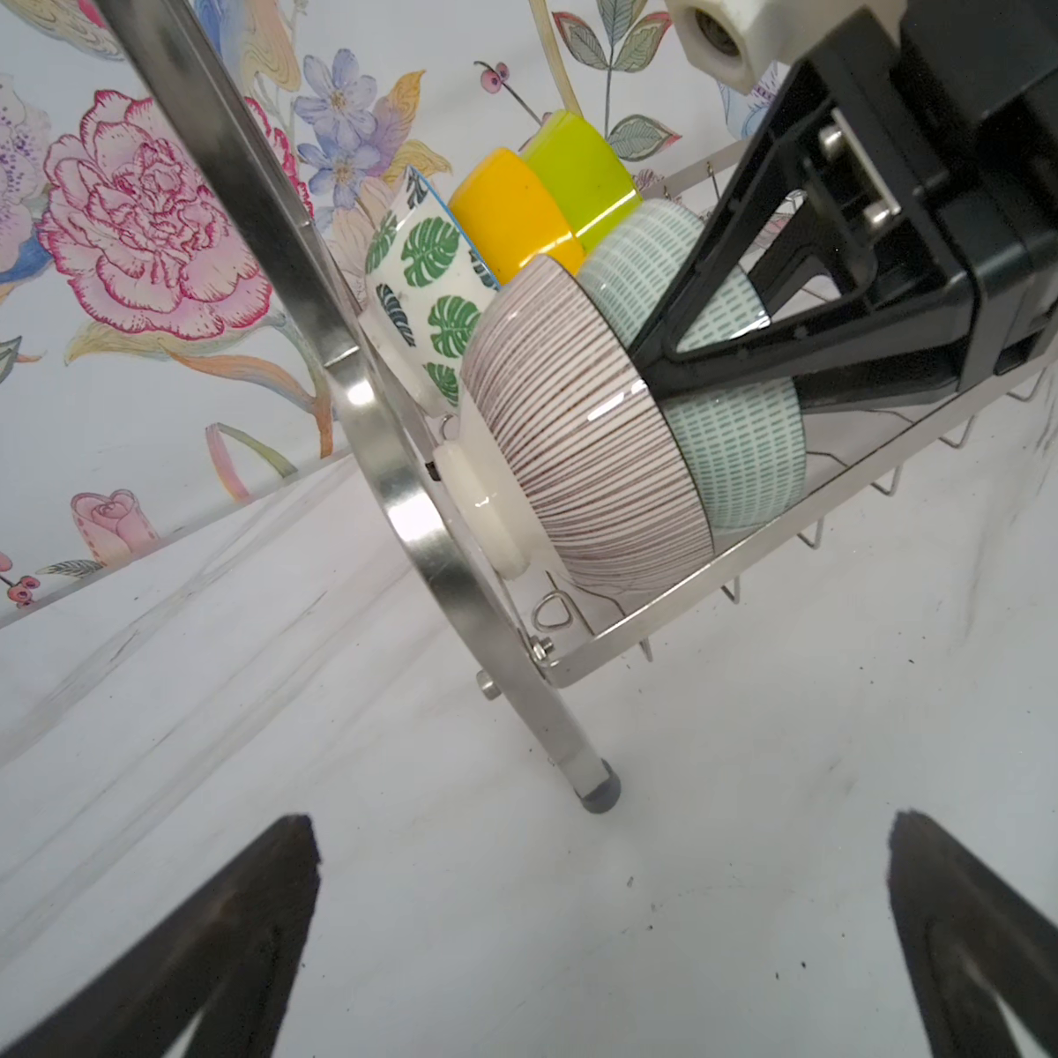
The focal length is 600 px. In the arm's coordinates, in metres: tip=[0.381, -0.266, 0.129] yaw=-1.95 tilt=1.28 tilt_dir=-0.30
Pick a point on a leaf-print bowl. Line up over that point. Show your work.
Leaf-print bowl: pixel (434, 275)
Where the gripper would land: (707, 1006)
Error right in the picture ≈ -0.060 m
Error up in the picture ≈ 0.198 m
Picture right, in the arm's axes = (cos(yaw), sin(yaw)) = (cos(-1.95), sin(-1.95)) = (-0.370, -0.929)
Picture up, in the arm's axes = (-sin(yaw), cos(yaw)) = (0.929, -0.370)
Move = error right × picture right + error up × picture up = -0.060 × (-0.370, -0.929) + 0.198 × (0.929, -0.370) = (0.206, -0.018) m
Goal = tip + move = (0.381, -0.266) + (0.206, -0.018) = (0.587, -0.284) m
Distance to move = √(0.206² + (-0.018)²) = 0.207 m
Lined up to begin with (within 0.02 m)? 0.207 ≥ 0.02, so no
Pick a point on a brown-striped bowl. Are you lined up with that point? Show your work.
Brown-striped bowl: pixel (572, 439)
Where the gripper would land: (707, 1006)
Error right in the picture ≈ -0.003 m
Error up in the picture ≈ 0.092 m
Picture right, in the arm's axes = (cos(yaw), sin(yaw)) = (cos(-1.95), sin(-1.95)) = (-0.370, -0.929)
Picture up, in the arm's axes = (-sin(yaw), cos(yaw)) = (0.929, -0.370)
Move = error right × picture right + error up × picture up = -0.003 × (-0.370, -0.929) + 0.092 × (0.929, -0.370) = (0.087, -0.031) m
Goal = tip + move = (0.381, -0.266) + (0.087, -0.031) = (0.468, -0.297) m
Distance to move = √(0.087² + (-0.031)²) = 0.092 m
Lined up (within 0.02 m)? 0.092 ≥ 0.02, so no
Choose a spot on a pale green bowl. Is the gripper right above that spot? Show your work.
Pale green bowl: pixel (744, 447)
Where the gripper would land: (707, 1006)
Error right in the picture ≈ 0.039 m
Error up in the picture ≈ 0.095 m
Picture right, in the arm's axes = (cos(yaw), sin(yaw)) = (cos(-1.95), sin(-1.95)) = (-0.370, -0.929)
Picture up, in the arm's axes = (-sin(yaw), cos(yaw)) = (0.929, -0.370)
Move = error right × picture right + error up × picture up = 0.039 × (-0.370, -0.929) + 0.095 × (0.929, -0.370) = (0.074, -0.071) m
Goal = tip + move = (0.381, -0.266) + (0.074, -0.071) = (0.455, -0.337) m
Distance to move = √(0.074² + (-0.071)²) = 0.103 m
Lined up (within 0.02 m)? 0.103 ≥ 0.02, so no
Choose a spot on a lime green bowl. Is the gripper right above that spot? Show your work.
Lime green bowl: pixel (577, 169)
Where the gripper would land: (707, 1006)
Error right in the picture ≈ 0.000 m
Error up in the picture ≈ 0.242 m
Picture right, in the arm's axes = (cos(yaw), sin(yaw)) = (cos(-1.95), sin(-1.95)) = (-0.370, -0.929)
Picture up, in the arm's axes = (-sin(yaw), cos(yaw)) = (0.929, -0.370)
Move = error right × picture right + error up × picture up = 0.000 × (-0.370, -0.929) + 0.242 × (0.929, -0.370) = (0.225, -0.090) m
Goal = tip + move = (0.381, -0.266) + (0.225, -0.090) = (0.606, -0.356) m
Distance to move = √(0.225² + (-0.090)²) = 0.242 m
Lined up (within 0.02 m)? 0.242 ≥ 0.02, so no
